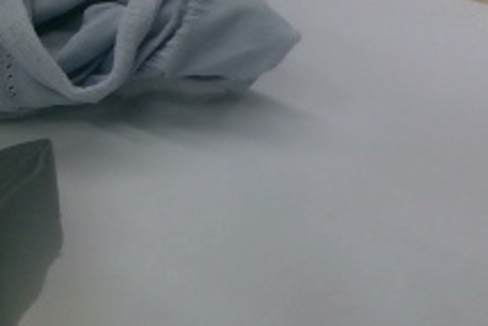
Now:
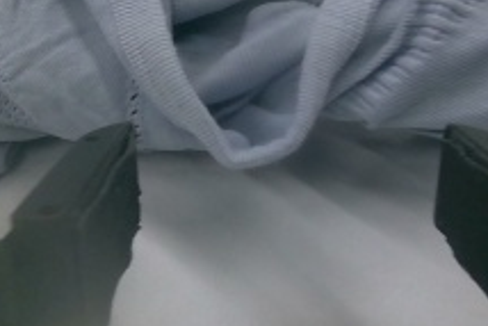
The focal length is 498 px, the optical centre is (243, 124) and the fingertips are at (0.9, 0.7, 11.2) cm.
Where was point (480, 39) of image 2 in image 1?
[220, 15]
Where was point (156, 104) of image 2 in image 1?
[23, 65]
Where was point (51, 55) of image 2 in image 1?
out of view
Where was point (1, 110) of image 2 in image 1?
out of view
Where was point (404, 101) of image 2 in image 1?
[183, 56]
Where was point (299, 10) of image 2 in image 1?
[115, 7]
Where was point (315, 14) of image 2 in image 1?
[124, 9]
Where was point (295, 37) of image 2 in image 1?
[113, 23]
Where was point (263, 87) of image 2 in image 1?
[99, 62]
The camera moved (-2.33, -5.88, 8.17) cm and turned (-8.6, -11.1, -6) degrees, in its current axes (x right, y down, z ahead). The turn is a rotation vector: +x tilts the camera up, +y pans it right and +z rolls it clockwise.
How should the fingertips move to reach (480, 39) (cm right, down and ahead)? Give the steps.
Match in image 1: (220, 15)
Lens distortion: small
Corrected for the turn = (220, 15) rotated by (8.6, 11.1, 6) degrees = (335, -65)
Disparity in x = 335 - 480 = -145 px
Pixels from centre = 335 - 243 = 92 px
Depth = (focal length * move right - pixels from centre * move ahead) / disparity = (498 * (-2.33) - 92 * 8.17) / (-145) = (-1160.34 - 751.64) / (-145) = -1911.98 / (-145) = 13.2 cm
Right of the camera = (x - centre x) * depth / focal length = (480 - 243) * 13.2 / 498 = 6.3 cm
Down from the camera = (y - centre y) * depth / focal length = (39 - 124) * 13.2 / 498 = -2.3 cm
From the fingertips = (right, down, depth) - fingertips = (6.3, -2.3, 13.2) - (0.9, 0.7, 11.2) = (5.4, -3.0, 2.0) cm
If I closed now, would that point be between the fingertips? no
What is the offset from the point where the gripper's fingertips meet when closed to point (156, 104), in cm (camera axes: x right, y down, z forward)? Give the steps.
Match in image 1: (23, 65)
Lens distortion: small
Corrected for the turn = (23, 65) rotated by (8.6, 11.1, 6) degrees = (136, -24)
Disparity in y = -24 - 104 = -128 px
Pixels from centre = -24 - 124 = -148 px
Depth = (focal length * move down - pixels from centre * move ahead) / disparity = (498 * (-5.88) - (-148) * 8.17) / (-128) = (-2928.24 - (-1209.16)) / (-128) = -1719.08 / (-128) = 13.4 cm
Right of the camera = (x - centre x) * depth / focal length = (156 - 243) * 13.4 / 498 = -2.3 cm
Down from the camera = (y - centre y) * depth / focal length = (104 - 124) * 13.4 / 498 = -0.5 cm
From the fingertips = (right, down, depth) - fingertips = (-2.3, -0.5, 13.4) - (0.9, 0.7, 11.2) = (-3.2, -1.2, 2.2) cm
If I closed now, would that point be between the fingertips? no
